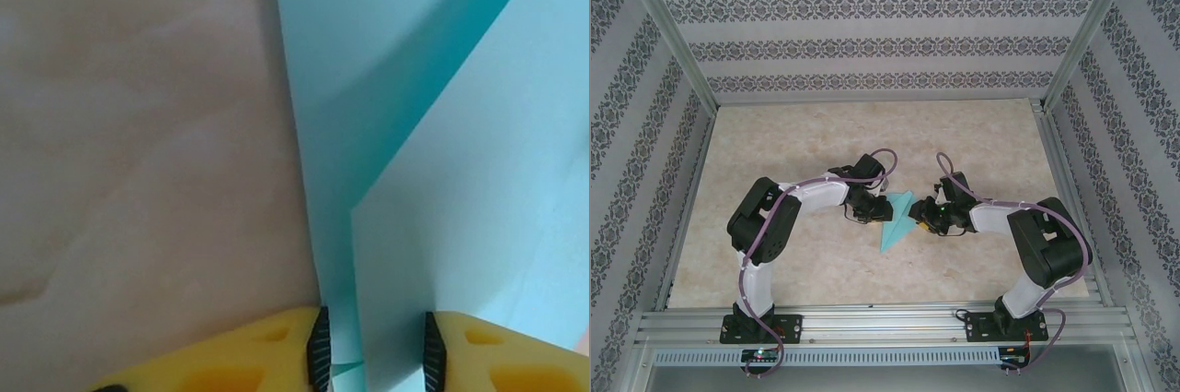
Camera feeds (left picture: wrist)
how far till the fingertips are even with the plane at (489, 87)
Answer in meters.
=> 0.021 m
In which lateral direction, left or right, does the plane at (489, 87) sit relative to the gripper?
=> right
